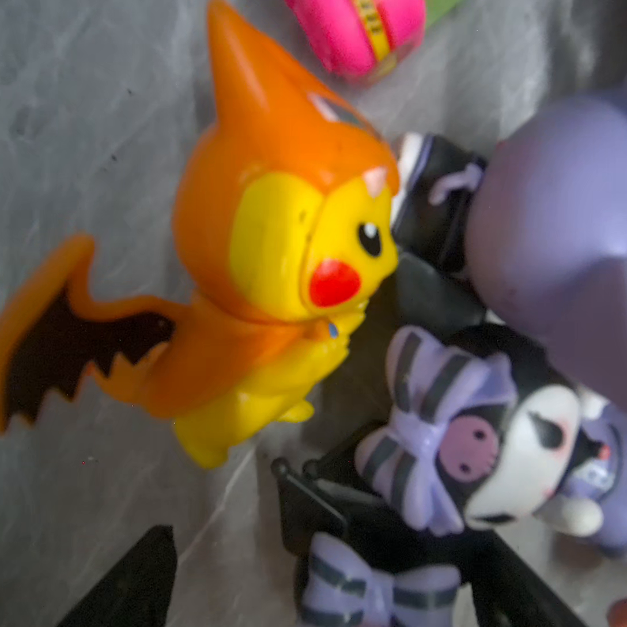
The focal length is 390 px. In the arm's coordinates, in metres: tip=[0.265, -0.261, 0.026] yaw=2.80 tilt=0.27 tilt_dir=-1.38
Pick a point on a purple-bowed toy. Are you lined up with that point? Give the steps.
Purple-bowed toy: at (378, 599)
Where the gripper would land: (323, 546)
Error right in the image ≈ 0.013 m
Error up in the image ≈ 0.006 m (measured parallel to the ground, though from here the point appears below the landing spot)
Image right, in the arm's axes = (cos(yaw), sin(yaw)) = (cos(2.80), sin(2.80)) = (-0.942, 0.335)
Image up, in the arm's axes = (-sin(yaw), cos(yaw)) = (-0.335, -0.942)
Move = error right × image right + error up × image up = 0.013 × (-0.942, 0.335) + 0.006 × (-0.335, -0.942) = (-0.014, -0.001) m
Target = tip + move = (0.265, -0.261) + (-0.014, -0.001) = (0.251, -0.262) m
Length of the move = √((-0.014)² + (-0.001)²) = 0.014 m
Lined up (within 0.02 m)? 0.014 < 0.02, so yes
